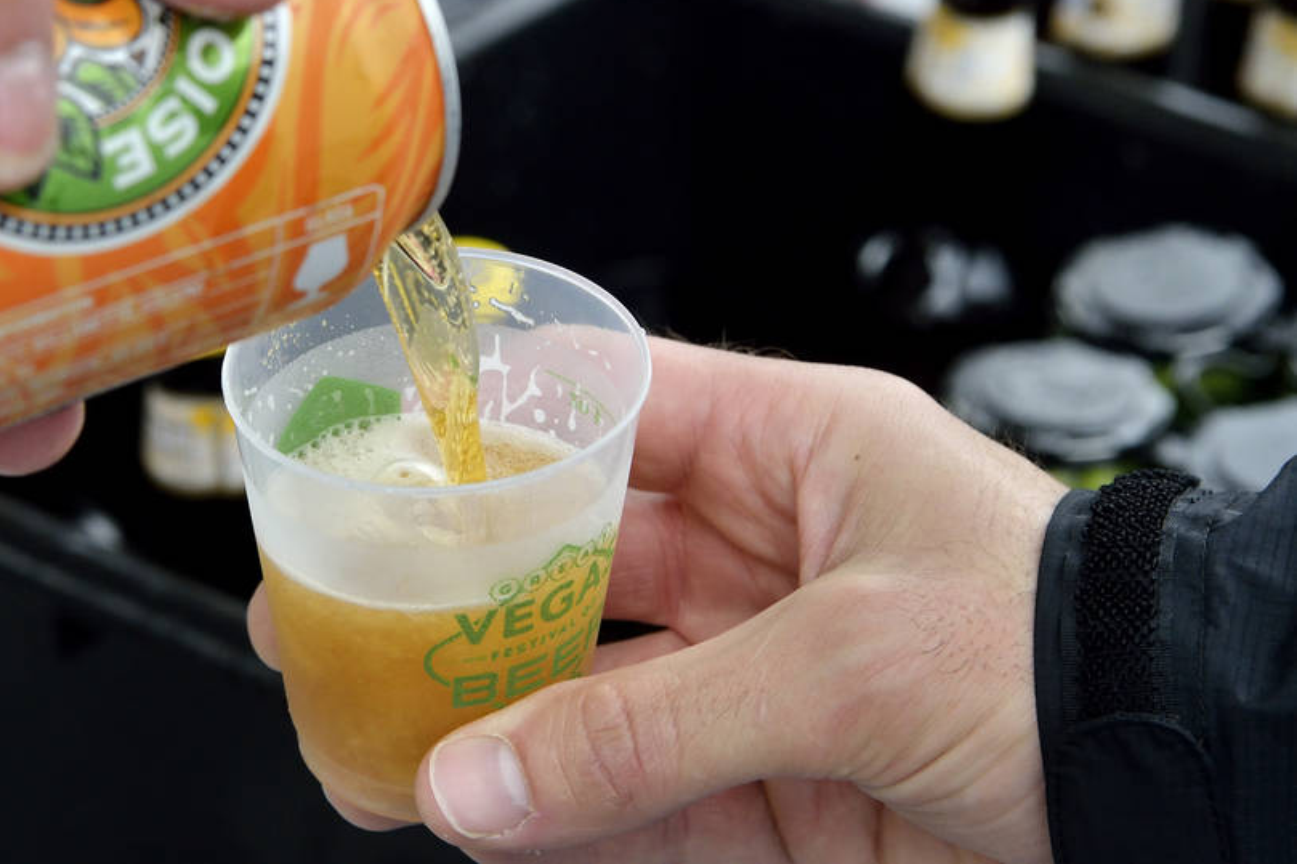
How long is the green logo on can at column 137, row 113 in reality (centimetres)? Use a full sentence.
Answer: The object referred to as the green logo on can at column 137, row 113 is roughly 5 cm long.
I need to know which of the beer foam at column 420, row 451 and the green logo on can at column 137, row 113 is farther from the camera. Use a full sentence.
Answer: Of the beer foam at column 420, row 451 and the green logo on can at column 137, row 113, the one with the larger depth is the beer foam.
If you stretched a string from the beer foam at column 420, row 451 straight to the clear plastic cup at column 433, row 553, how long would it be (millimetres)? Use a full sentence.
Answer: The vector from the beer foam at column 420, row 451 to the clear plastic cup at column 433, row 553 has a length of 57 mm.
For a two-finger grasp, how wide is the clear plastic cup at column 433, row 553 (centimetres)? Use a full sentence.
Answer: For the clear plastic cup at column 433, row 553, the width is 7 cm.
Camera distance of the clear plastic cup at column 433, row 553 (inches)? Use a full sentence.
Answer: The distance from the camera to the clear plastic cup at column 433, row 553 is 18 in.
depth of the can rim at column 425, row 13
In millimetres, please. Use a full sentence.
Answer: The z-distance from the camera to the can rim at column 425, row 13 is 438 mm.
